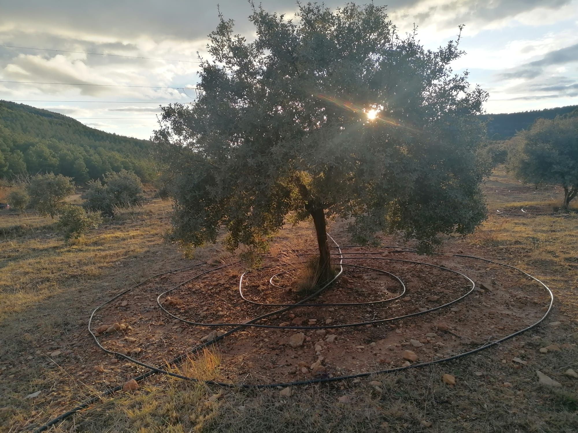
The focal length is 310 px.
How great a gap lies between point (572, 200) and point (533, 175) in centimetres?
340

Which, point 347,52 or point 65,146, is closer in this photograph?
point 347,52

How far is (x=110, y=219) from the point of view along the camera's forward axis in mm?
18547

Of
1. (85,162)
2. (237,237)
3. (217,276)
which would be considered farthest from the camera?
(85,162)

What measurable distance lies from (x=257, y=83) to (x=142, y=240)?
9.77m

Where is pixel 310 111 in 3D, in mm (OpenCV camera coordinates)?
(290, -1429, 4262)

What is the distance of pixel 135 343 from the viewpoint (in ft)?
16.9

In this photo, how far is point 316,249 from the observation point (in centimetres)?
945

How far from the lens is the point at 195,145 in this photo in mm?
4918

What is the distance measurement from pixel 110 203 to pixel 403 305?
19752mm

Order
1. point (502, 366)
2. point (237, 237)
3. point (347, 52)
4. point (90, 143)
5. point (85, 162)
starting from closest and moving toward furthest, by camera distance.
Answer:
point (502, 366) → point (347, 52) → point (237, 237) → point (85, 162) → point (90, 143)

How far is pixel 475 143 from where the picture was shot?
4906 mm

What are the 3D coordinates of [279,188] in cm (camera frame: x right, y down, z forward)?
(-15, -47, 517)

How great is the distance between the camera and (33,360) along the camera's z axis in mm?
4797

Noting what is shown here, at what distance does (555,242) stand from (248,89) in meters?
10.1

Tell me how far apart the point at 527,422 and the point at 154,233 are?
1353 cm

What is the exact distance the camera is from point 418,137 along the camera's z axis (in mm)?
4551

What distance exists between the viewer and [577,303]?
5660mm

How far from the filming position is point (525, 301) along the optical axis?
5844mm

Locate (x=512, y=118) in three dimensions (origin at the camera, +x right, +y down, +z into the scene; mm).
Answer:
(56613, -24816, 79000)

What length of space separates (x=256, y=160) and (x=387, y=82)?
2179 millimetres

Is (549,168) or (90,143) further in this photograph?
(90,143)
